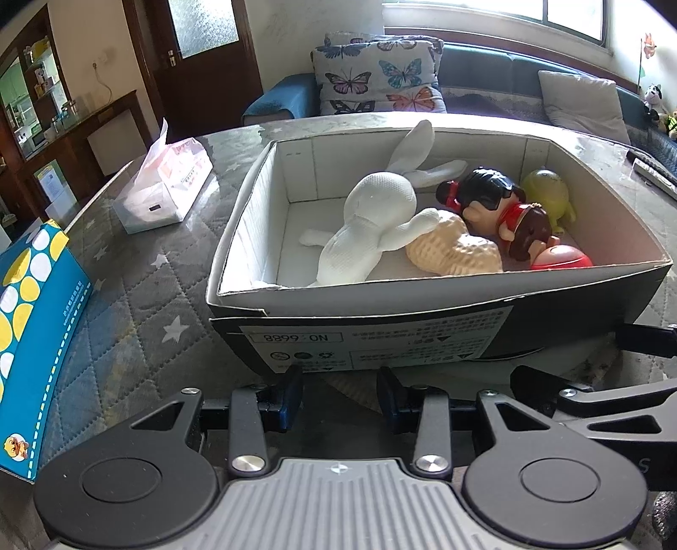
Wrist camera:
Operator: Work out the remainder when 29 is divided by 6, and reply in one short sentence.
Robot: The remainder is 5.
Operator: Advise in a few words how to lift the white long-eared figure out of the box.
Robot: Grip its body gently, not the ears.
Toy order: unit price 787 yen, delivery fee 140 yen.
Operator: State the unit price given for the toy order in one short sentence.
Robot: The unit price is 787 yen.
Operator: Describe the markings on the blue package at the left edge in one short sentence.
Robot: It has white and yellow dots on it.
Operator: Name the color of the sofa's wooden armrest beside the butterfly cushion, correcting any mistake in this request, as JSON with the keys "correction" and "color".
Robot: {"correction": "The armrest looks padded and upholstered, not wooden.", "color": "blue"}
Operator: Can you tell me which is farther away, the surface at column 409, row 65 or the surface at column 127, row 251?
Robot: surface at column 409, row 65
